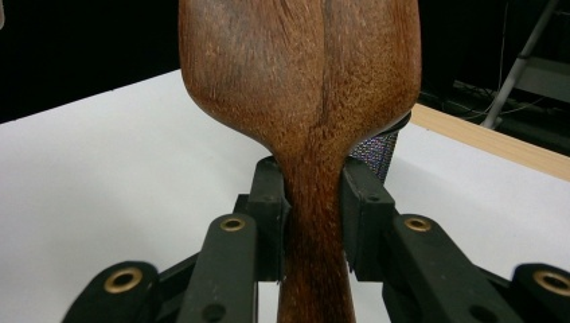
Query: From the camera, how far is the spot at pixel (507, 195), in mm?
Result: approximately 283 millimetres
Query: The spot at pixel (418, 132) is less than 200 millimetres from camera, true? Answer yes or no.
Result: no
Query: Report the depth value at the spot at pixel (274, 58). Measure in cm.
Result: approximately 8.6 centimetres
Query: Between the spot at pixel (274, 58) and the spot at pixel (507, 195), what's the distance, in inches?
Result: approximately 11.9 inches
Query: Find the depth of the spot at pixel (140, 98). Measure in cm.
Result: approximately 43.1 centimetres
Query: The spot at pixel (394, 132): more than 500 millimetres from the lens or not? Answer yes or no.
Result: no
